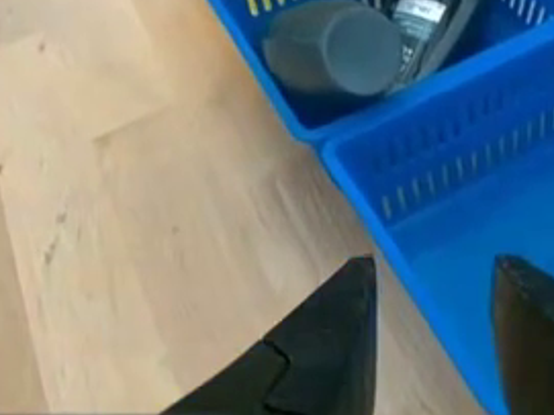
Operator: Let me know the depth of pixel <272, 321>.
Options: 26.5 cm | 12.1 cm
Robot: 26.5 cm
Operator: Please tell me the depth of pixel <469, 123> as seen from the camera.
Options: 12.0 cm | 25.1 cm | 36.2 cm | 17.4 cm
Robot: 25.1 cm
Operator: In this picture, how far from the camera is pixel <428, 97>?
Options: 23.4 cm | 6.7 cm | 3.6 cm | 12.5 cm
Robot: 23.4 cm
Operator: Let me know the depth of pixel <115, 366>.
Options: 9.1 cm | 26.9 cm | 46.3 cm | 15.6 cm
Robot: 26.9 cm
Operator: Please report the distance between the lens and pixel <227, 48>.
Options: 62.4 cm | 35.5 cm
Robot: 35.5 cm
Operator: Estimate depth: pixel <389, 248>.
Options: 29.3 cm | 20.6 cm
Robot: 20.6 cm
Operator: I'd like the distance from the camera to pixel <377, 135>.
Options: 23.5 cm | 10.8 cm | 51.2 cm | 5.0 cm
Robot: 23.5 cm
